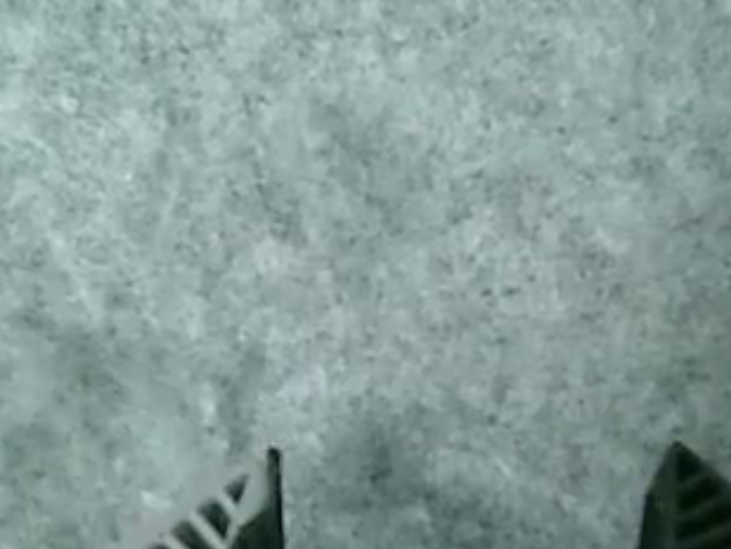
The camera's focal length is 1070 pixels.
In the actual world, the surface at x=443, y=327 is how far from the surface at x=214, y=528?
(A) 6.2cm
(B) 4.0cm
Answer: B
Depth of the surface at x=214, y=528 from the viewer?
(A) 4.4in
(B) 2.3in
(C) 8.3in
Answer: A
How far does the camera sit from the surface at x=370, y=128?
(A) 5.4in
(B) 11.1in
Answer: A
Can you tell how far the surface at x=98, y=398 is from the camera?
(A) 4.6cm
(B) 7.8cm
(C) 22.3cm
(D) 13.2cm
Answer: D
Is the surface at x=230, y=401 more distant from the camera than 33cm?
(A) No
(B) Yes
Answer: A
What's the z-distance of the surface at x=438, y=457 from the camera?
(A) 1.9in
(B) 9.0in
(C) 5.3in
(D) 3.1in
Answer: C
